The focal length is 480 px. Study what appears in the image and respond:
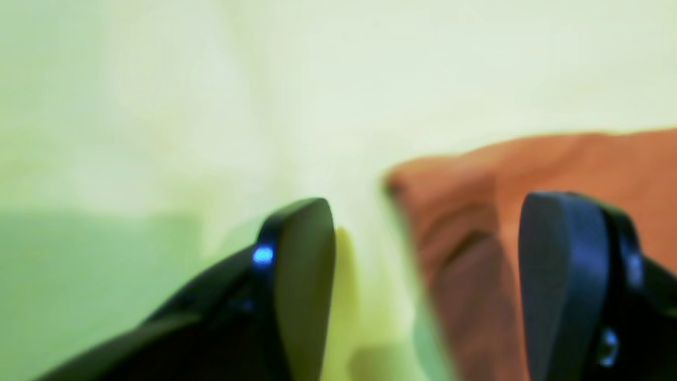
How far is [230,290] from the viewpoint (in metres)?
0.084

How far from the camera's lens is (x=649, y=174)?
15.8cm

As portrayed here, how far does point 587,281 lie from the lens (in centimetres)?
7.1

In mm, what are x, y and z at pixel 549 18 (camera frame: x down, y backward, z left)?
(-60, -162, -73)

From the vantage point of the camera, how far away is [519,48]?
157 mm

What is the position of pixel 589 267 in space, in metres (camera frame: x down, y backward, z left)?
(0.012, -0.071, -0.040)

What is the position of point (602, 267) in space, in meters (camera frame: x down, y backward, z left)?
(0.012, -0.070, -0.042)

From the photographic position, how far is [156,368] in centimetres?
6.9

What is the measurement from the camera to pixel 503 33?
0.157 metres

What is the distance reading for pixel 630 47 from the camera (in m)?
0.165

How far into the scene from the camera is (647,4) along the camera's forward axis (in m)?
0.171

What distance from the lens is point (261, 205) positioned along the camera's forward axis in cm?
13.2
